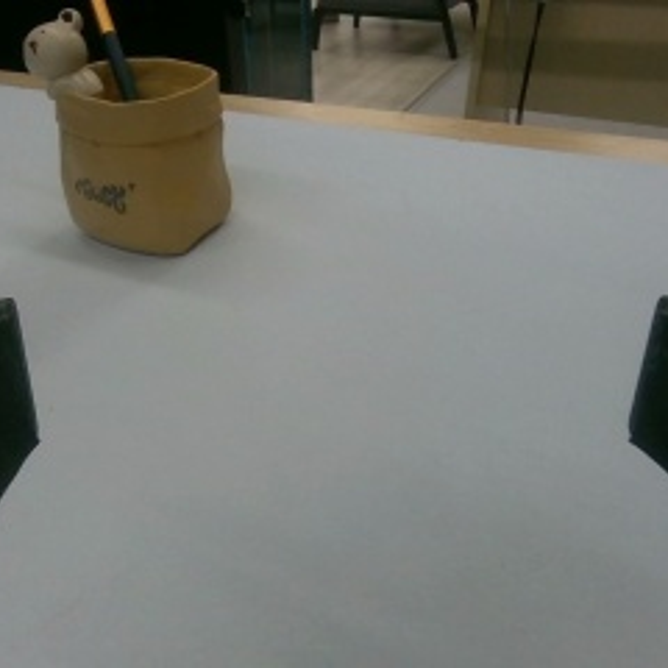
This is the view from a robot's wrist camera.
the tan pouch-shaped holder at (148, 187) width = 0.08 meters.
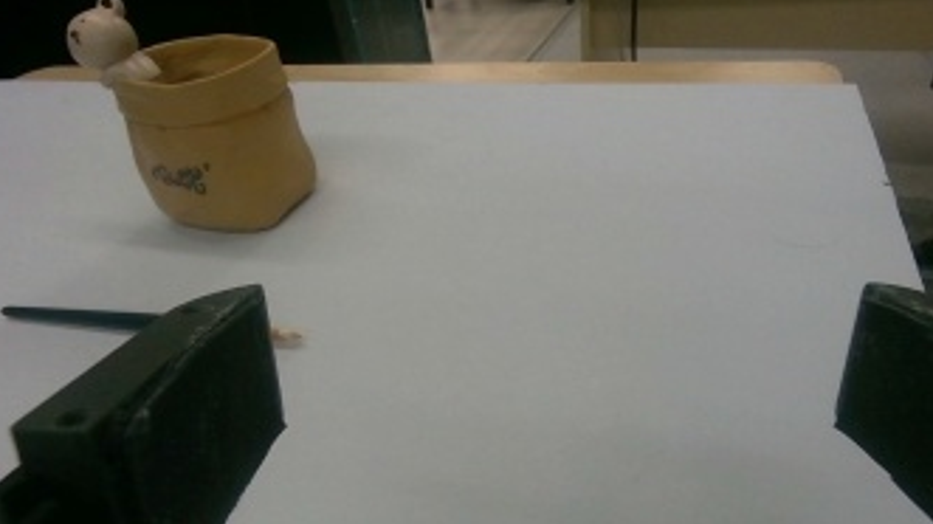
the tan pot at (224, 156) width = 0.08 meters.
